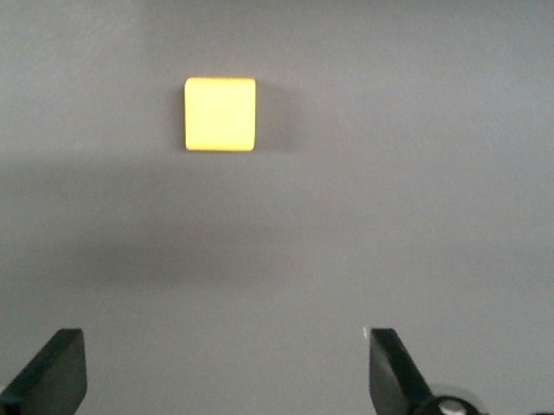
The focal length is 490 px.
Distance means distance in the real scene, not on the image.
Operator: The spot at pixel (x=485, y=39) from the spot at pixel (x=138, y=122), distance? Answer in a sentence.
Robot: The 3D distance between the spot at pixel (x=485, y=39) and the spot at pixel (x=138, y=122) comes to 28.8 centimeters.
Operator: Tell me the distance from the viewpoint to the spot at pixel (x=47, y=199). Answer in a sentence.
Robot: The distance from the camera to the spot at pixel (x=47, y=199) is 40.6 centimeters.
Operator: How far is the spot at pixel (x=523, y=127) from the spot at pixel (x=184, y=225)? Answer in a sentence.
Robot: As the crow flies, the spot at pixel (x=523, y=127) to the spot at pixel (x=184, y=225) is 29.6 centimeters.
